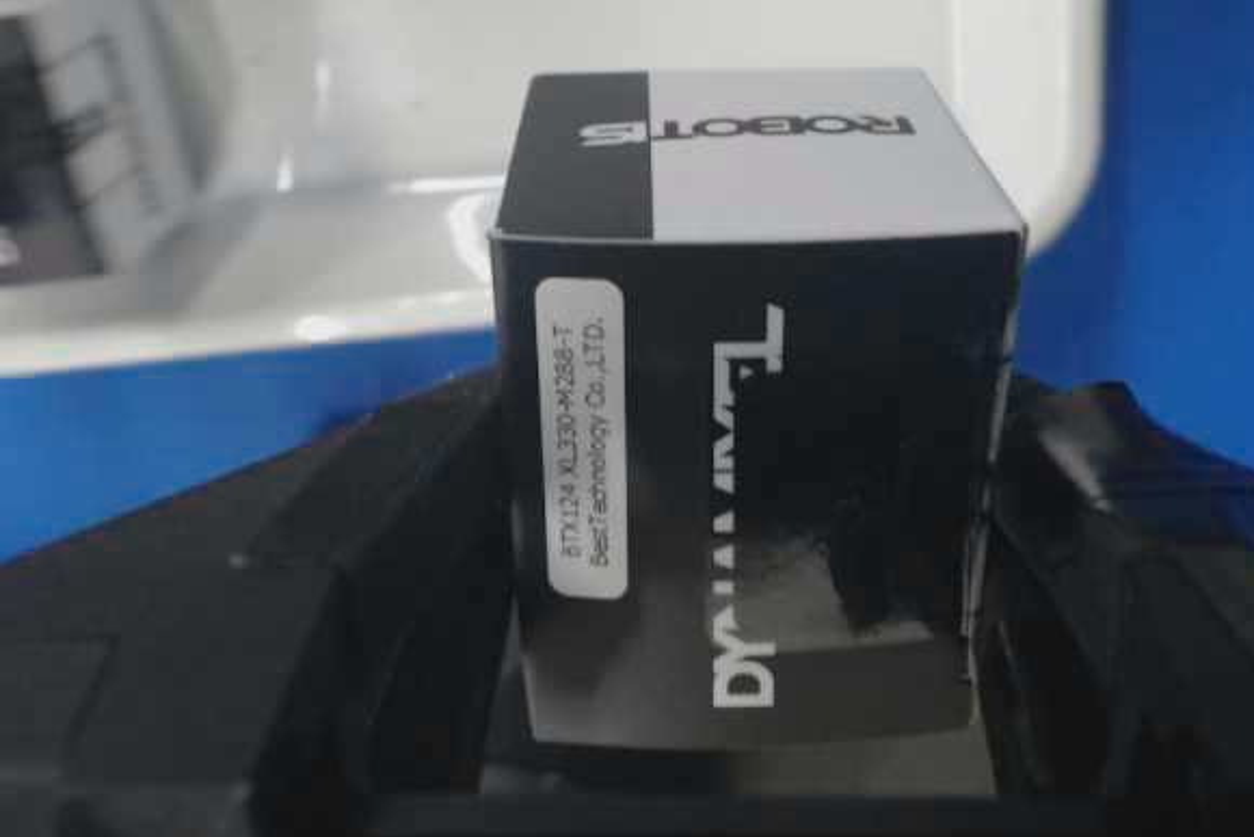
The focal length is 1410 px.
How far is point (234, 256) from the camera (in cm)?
33.9
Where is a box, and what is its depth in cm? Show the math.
Location: (757, 269)
Opposite edges: (503, 412), (999, 408)
Apparent size = sqrt((999 - 503)^2 + (412 - 408)^2) = 496 px
Real size: about 4.4 cm
Distance = focal length * real size / apparent size = 1410 * 4.4 / 496 = 12.5 cm
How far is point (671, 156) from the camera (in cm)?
13.6
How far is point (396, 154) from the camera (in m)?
0.343
